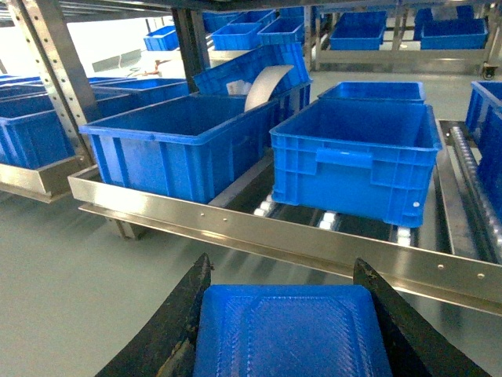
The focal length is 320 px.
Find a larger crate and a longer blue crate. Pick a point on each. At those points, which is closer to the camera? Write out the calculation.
Larger crate: pixel (401, 92), depth ≈ 126.7 cm
Longer blue crate: pixel (260, 330), depth ≈ 6.9 cm
Compare the depths: 6.9 < 126.7
Closer to the camera: longer blue crate
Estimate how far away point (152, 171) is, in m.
0.732
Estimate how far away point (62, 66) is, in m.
0.822
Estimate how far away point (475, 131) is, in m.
1.083
